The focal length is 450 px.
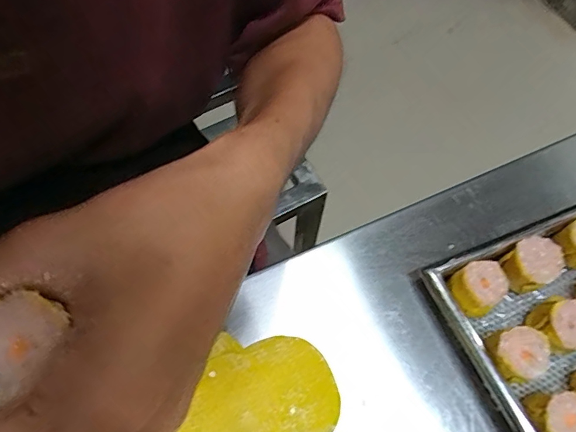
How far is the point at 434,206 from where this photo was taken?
0.38m

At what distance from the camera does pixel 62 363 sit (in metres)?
0.13

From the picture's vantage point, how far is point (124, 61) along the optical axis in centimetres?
27.4

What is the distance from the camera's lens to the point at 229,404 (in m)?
0.31

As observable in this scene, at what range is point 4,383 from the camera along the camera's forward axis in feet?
0.45

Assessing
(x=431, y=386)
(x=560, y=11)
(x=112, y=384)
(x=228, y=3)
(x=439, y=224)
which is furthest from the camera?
(x=560, y=11)

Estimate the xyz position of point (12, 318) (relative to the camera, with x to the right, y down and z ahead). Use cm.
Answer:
(-8.6, 3.2, 13.9)

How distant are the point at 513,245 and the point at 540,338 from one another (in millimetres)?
71

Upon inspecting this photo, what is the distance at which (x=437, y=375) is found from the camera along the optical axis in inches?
12.90

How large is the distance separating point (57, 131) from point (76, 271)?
20.4cm

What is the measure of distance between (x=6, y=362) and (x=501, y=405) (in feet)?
0.95

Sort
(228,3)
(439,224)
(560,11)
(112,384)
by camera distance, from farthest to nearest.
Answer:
(560,11), (439,224), (228,3), (112,384)

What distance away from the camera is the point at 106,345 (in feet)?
0.42

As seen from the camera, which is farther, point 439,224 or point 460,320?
point 439,224

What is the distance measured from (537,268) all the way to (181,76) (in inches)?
11.65

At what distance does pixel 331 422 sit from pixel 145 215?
22.2 cm

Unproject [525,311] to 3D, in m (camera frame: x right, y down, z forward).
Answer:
(0.182, 0.073, 0.345)

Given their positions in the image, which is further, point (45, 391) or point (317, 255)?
point (317, 255)

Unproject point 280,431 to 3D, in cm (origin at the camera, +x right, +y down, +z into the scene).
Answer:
(-0.5, 14.6, 30.4)

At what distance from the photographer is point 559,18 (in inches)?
77.06

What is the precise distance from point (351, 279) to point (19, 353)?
0.843 ft

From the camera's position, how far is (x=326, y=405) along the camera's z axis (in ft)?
1.02

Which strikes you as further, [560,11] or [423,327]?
[560,11]
